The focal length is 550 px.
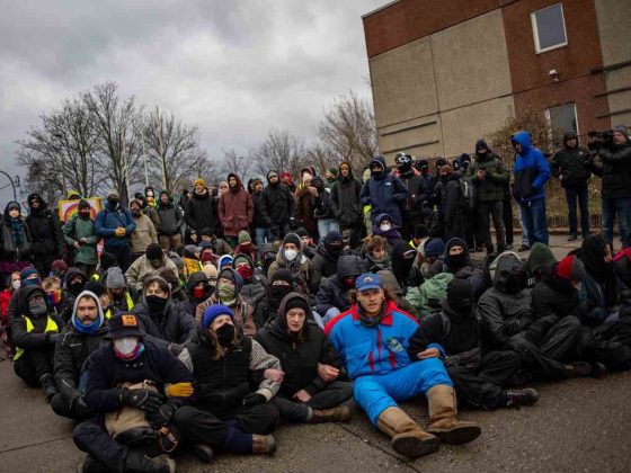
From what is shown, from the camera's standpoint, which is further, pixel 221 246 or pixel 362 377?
pixel 221 246

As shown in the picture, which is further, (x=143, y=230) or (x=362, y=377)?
(x=143, y=230)

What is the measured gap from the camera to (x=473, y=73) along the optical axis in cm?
2397

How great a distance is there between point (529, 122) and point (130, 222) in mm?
11740

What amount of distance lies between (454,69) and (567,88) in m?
4.91

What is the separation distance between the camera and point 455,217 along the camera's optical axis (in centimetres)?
1053

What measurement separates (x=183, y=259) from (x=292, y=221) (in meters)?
3.06

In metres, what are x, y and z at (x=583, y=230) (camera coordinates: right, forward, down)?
(4.99, 10.57, -0.11)

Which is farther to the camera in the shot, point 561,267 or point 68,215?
point 68,215

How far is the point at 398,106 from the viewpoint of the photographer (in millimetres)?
26627

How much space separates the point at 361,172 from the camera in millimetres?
32042

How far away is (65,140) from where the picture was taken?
44037 millimetres

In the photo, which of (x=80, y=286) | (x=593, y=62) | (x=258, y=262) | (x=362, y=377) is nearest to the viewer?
(x=362, y=377)

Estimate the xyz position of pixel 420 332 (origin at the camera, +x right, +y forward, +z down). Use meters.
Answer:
(1.01, 5.39, 0.93)

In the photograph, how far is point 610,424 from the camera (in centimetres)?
450

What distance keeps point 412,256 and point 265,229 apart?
4994 millimetres

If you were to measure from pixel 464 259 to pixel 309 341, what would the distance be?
2822mm

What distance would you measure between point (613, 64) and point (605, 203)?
13726 mm

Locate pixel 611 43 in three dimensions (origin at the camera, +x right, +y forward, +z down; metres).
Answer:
(10.53, 20.25, -6.89)

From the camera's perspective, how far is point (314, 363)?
18.1 ft

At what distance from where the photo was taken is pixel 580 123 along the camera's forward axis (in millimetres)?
21269

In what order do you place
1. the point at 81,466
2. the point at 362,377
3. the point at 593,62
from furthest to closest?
the point at 593,62, the point at 362,377, the point at 81,466

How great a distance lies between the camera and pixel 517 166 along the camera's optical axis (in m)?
10.1
